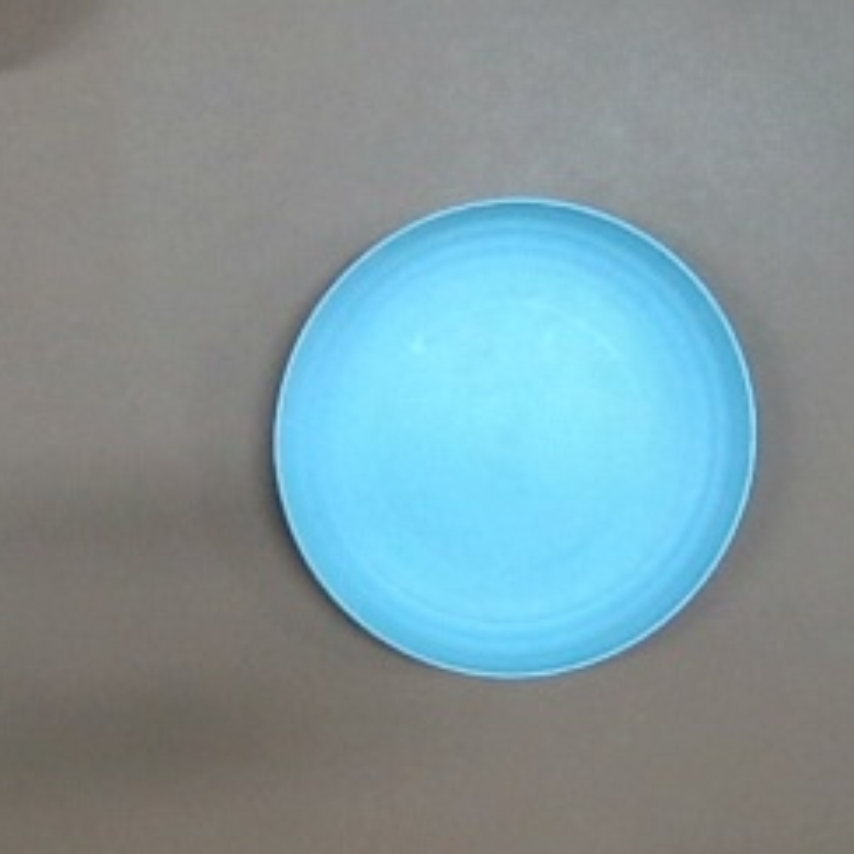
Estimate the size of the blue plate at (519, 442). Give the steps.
Actual size ≈ 20.2 cm
Edge pixels: (274, 439), (757, 439)
Size in the image = 757 - 274 = 483 px
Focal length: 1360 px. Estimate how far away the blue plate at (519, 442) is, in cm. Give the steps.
Depth = focal length × actual size / size in the image = 1360 × 20.2 / 483 = 56.9 cm
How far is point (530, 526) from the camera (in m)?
0.583
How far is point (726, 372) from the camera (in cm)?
56.3
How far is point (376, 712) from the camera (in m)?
0.604
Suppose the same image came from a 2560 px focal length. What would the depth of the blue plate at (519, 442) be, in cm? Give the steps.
Depth = focal length × actual size / size in the image = 2560 × 20.2 / 483 = 107.1 cm
